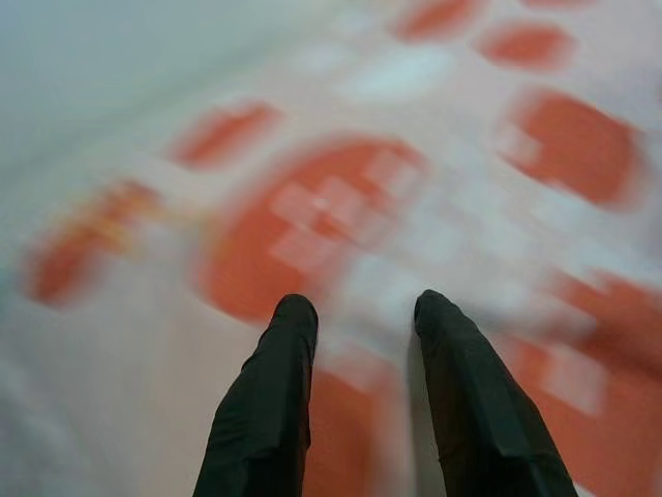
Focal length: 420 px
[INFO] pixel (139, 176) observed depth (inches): 8.5
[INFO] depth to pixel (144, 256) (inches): 6.7
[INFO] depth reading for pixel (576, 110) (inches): 6.4
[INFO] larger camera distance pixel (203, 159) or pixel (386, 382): pixel (203, 159)
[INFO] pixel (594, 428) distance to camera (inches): 3.7
